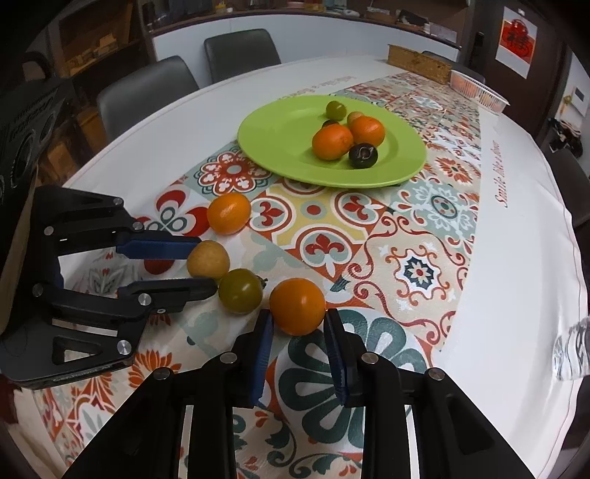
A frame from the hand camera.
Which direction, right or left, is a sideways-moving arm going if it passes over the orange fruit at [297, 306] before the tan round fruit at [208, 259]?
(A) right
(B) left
(B)
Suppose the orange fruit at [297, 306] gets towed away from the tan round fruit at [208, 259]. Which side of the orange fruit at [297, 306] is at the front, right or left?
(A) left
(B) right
(B)
